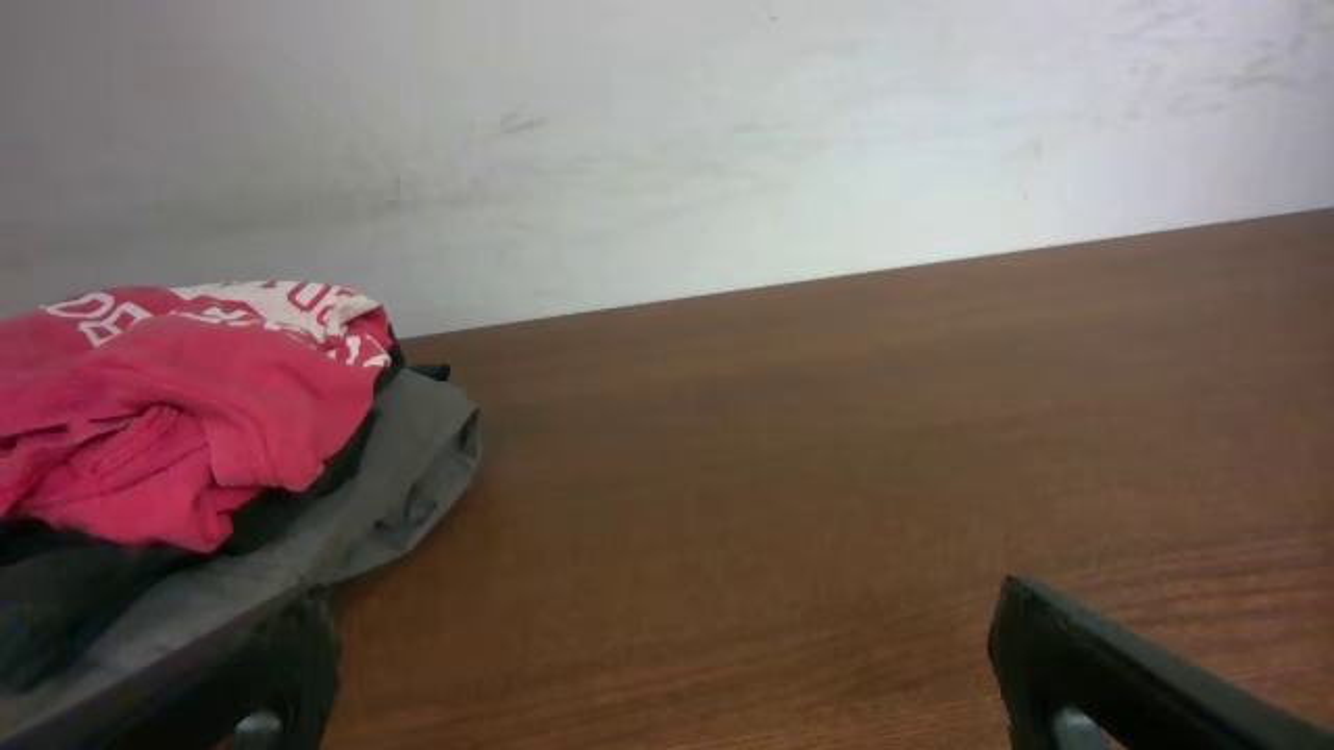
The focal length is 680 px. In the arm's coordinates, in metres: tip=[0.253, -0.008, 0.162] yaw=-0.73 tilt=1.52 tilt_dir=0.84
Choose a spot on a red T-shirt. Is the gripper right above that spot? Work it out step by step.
Red T-shirt: pixel (165, 407)
Going straight down, the gripper lands: below the picture
Offset right in the picture ≈ -0.224 m
Offset up in the picture ≈ 0.182 m
Picture right, in the arm's axes = (cos(yaw), sin(yaw)) = (cos(-0.73), sin(-0.73)) = (0.745, -0.667)
Picture up, in the arm's axes = (-sin(yaw), cos(yaw)) = (0.667, 0.745)
Move = offset right · picture right + offset up · picture up = -0.224 · (0.745, -0.667) + 0.182 · (0.667, 0.745) = (-0.045, 0.285) m
Goal = tip + move = (0.253, -0.008) + (-0.045, 0.285) = (0.208, 0.277) m
Distance to move = √((-0.045)² + 0.285²) = 0.289 m
Lined up (within 0.02 m)? 0.289 ≥ 0.02, so no
